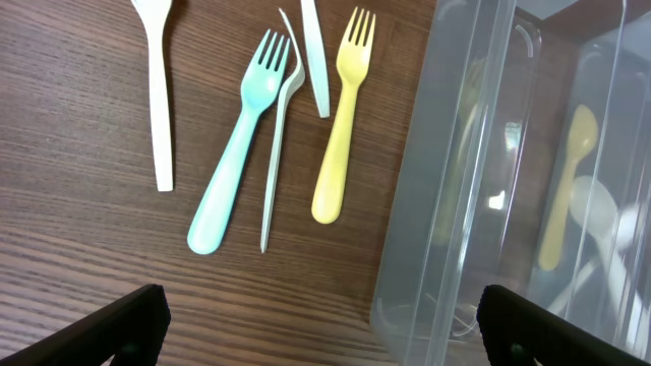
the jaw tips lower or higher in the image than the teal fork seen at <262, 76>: lower
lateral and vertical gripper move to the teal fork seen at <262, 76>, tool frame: left by 4 centimetres / up by 4 centimetres
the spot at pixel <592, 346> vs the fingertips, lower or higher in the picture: lower
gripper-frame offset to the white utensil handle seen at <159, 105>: left by 11 centimetres / up by 2 centimetres / forward by 14 centimetres
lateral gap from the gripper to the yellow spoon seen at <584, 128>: right by 24 centimetres
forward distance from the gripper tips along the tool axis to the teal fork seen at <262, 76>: 17 centimetres
